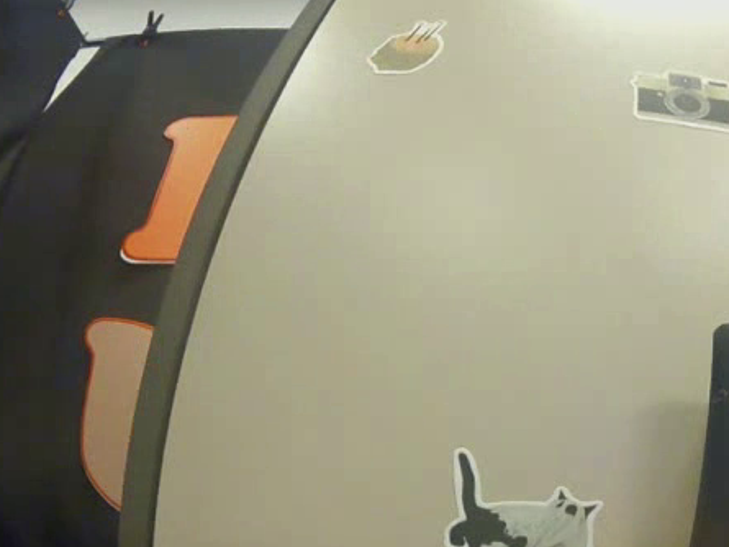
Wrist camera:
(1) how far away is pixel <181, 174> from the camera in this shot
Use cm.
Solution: 80.9
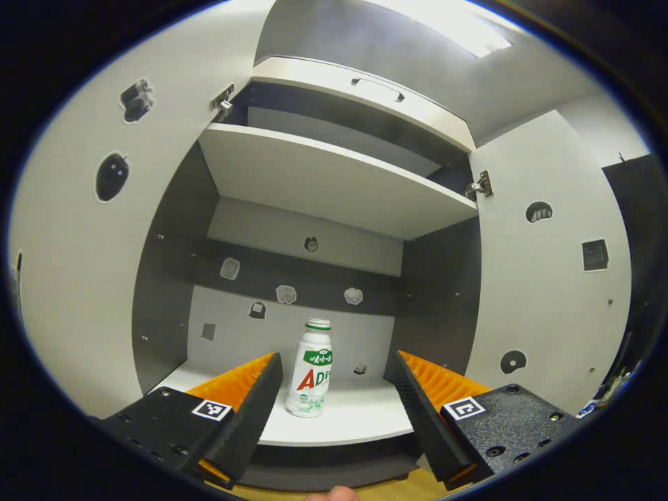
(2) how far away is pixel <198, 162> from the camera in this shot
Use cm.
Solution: 27.5
